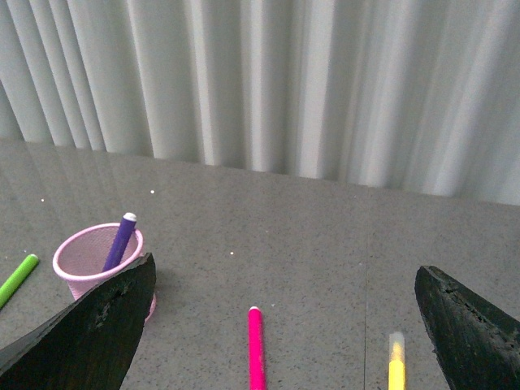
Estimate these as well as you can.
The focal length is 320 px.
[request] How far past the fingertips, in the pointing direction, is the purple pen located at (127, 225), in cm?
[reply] 21.0 cm
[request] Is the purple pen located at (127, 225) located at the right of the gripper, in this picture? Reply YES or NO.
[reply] NO
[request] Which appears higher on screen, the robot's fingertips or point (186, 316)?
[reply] The robot's fingertips
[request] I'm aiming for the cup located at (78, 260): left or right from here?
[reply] Left
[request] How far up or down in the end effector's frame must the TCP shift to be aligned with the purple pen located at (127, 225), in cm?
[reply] Down 12.9 cm
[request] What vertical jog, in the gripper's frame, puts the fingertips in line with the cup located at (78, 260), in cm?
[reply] Down 17.0 cm
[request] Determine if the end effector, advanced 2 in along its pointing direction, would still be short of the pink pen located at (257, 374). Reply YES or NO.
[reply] YES
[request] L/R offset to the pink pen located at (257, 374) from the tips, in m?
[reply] Left 0.011 m
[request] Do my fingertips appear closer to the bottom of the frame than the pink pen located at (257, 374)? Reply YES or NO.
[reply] NO
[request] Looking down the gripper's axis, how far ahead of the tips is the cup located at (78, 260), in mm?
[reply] 201 mm
